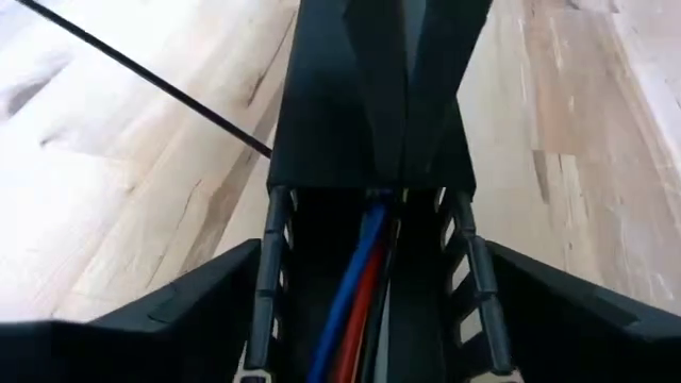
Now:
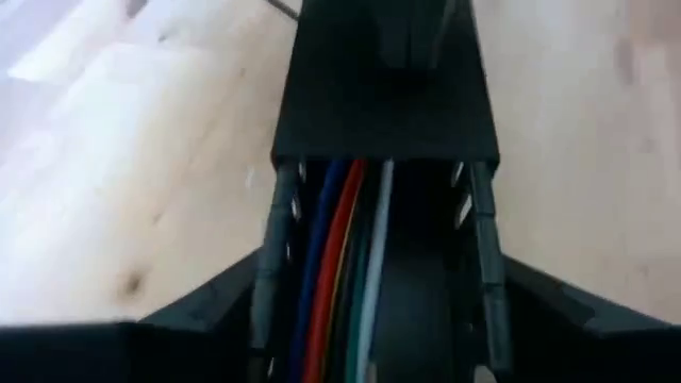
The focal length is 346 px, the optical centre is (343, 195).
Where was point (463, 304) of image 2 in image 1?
on the gripper
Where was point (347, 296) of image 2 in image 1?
moved
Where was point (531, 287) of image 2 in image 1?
on the gripper
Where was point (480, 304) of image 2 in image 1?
on the gripper
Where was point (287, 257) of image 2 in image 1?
on the gripper
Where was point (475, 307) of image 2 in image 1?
on the gripper
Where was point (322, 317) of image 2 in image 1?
moved
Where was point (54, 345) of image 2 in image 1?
on the gripper
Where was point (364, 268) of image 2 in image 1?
moved
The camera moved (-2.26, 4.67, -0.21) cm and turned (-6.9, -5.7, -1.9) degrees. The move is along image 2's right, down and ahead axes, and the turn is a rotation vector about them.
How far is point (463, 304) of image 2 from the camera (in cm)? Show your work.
Same point in image 1: it moves with the camera, so can't triangulate
Estimated depth ≈ 8.6 cm
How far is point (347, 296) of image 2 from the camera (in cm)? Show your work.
Same point in image 1: it moved, so can't triangulate
Estimated depth ≈ 8.5 cm
